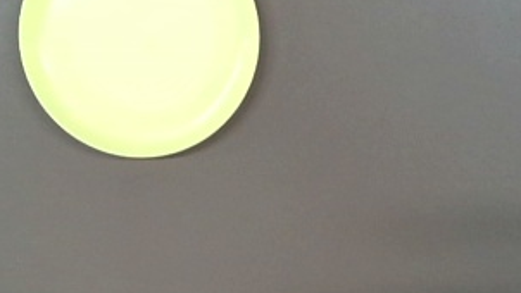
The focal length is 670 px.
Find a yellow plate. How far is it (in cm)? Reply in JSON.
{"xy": [140, 37], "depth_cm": 52.0}
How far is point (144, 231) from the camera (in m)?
0.554
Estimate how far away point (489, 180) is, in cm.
54.4
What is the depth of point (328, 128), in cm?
53.9
